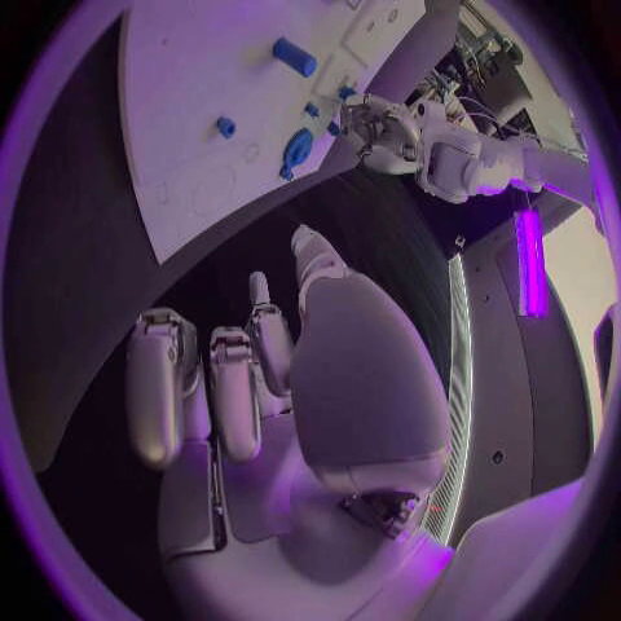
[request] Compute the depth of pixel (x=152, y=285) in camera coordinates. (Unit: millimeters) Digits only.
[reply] 190
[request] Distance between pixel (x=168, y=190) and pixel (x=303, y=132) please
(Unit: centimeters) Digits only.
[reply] 20.4
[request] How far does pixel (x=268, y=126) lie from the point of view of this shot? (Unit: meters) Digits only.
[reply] 0.163
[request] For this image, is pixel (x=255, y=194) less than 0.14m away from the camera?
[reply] no
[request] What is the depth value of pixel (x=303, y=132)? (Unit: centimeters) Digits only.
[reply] 21.5
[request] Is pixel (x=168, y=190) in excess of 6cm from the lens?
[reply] yes
